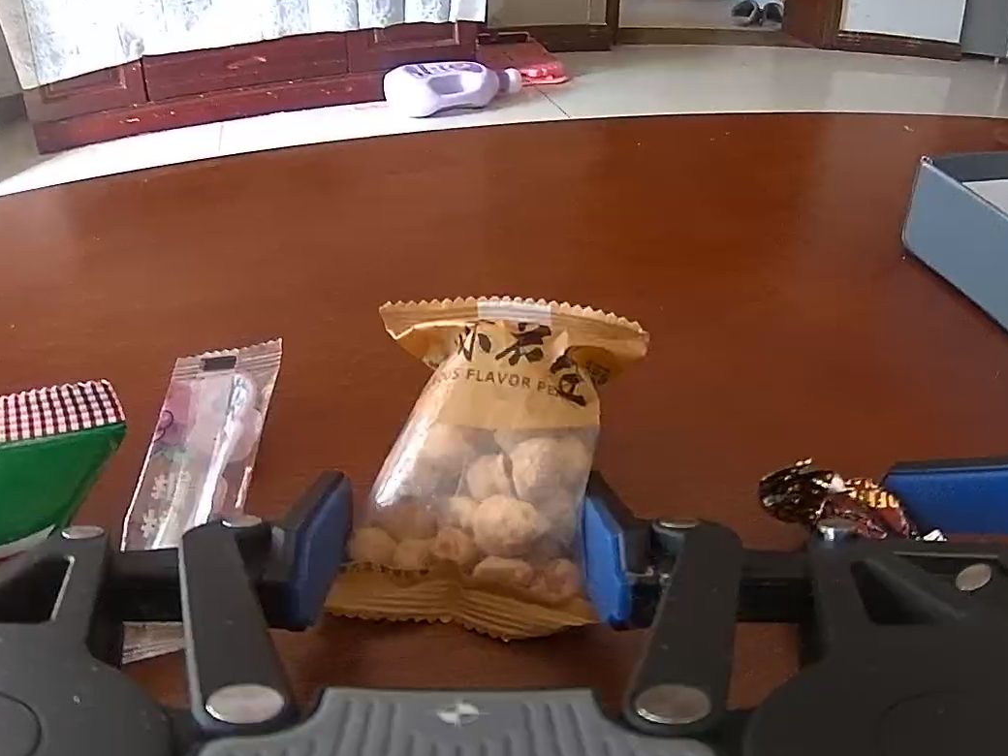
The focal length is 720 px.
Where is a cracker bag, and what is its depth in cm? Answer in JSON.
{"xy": [470, 531], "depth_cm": 13.6}
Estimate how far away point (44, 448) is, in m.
0.14
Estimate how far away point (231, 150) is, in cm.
170.6
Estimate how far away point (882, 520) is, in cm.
15.3
